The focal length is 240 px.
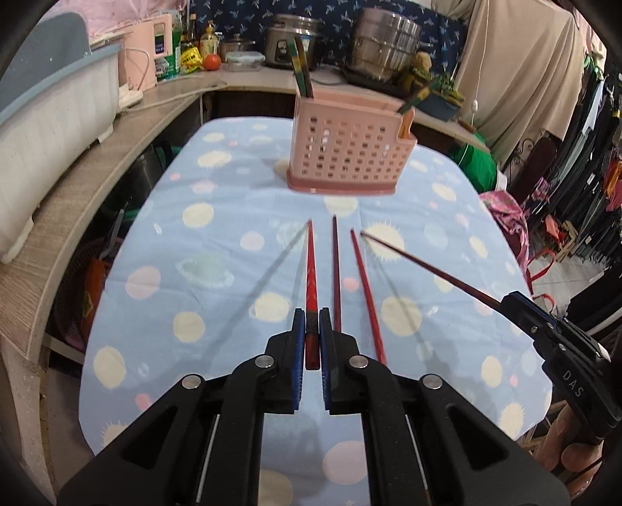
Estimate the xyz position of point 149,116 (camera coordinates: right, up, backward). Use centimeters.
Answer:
(-32.8, 27.4, -34.2)

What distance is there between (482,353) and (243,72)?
1040 mm

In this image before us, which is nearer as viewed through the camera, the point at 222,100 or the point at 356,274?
the point at 356,274

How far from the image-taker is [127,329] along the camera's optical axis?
7.47 inches

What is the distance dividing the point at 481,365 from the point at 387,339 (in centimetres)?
14.7

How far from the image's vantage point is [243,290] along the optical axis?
0.245 m

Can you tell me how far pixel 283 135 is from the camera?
461 mm

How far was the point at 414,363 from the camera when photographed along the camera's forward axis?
0.223 m

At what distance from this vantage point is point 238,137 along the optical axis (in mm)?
433

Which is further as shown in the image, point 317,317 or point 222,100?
point 222,100

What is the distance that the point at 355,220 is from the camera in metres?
0.334

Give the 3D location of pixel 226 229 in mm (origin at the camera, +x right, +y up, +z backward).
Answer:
(-109, 30, -290)

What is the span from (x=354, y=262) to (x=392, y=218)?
0.363ft

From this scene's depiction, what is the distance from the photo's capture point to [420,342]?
23.8cm

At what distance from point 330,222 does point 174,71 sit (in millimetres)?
820

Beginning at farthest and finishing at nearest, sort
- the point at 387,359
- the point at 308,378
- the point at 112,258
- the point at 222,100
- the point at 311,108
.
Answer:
the point at 222,100, the point at 112,258, the point at 311,108, the point at 387,359, the point at 308,378

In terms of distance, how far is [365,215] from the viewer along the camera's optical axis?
0.341 m
